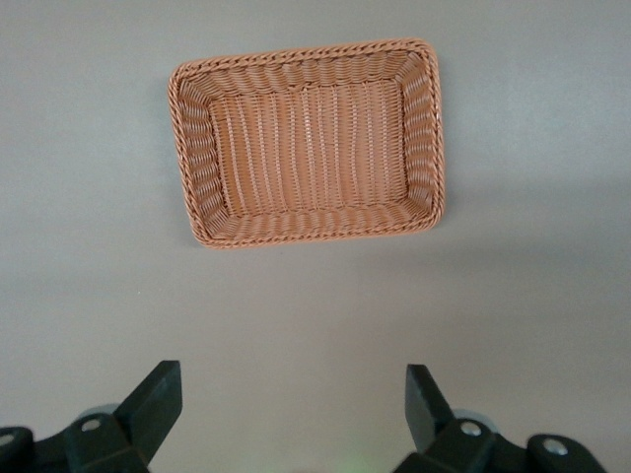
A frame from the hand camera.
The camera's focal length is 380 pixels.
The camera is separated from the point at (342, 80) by 20.6 inches.
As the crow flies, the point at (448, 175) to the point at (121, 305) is 21.6 inches.
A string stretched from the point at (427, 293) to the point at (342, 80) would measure 13.5 inches.
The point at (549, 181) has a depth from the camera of 22.1 inches.
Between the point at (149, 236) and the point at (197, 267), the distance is 3.4 inches.
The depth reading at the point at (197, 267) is 23.6 inches.
